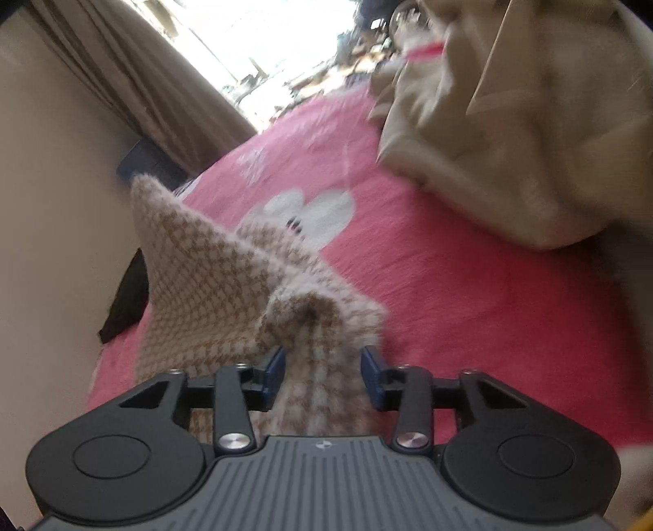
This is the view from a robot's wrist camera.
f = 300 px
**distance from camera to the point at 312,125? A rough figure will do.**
approx. 21in

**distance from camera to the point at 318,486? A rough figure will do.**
approx. 2in

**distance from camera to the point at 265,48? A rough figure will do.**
approx. 86in

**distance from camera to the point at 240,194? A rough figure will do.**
approx. 21in

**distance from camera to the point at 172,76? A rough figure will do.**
approx. 46in

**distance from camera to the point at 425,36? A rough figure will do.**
approx. 48in

